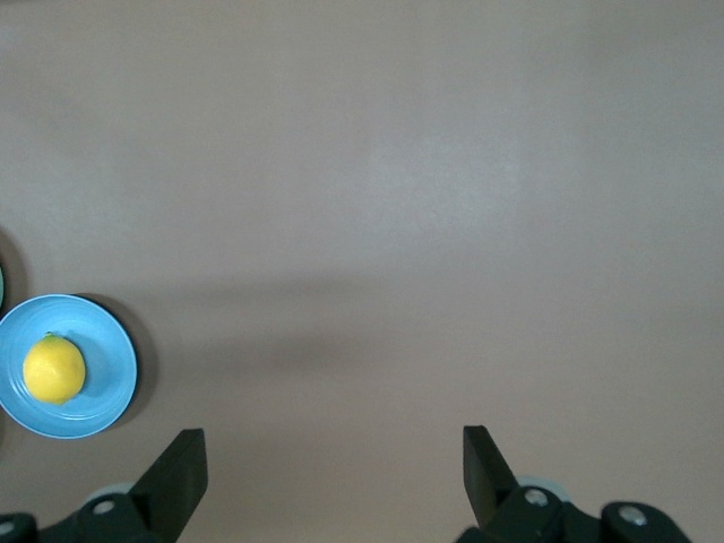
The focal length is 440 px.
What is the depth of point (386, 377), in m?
0.605
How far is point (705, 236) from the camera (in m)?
0.579
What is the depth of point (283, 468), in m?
0.621
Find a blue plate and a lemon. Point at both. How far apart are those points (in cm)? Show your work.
Blue plate: pixel (76, 319), depth ≈ 59.3 cm
Lemon: pixel (53, 367), depth ≈ 54.9 cm
Difference across the image ≈ 5.6 cm
Depth difference = 59.3 - 54.9 = 4.4 cm
Total distance = √(difference across the image² + depth difference²) = √(5.6² + 4.4²) = 7.1 cm
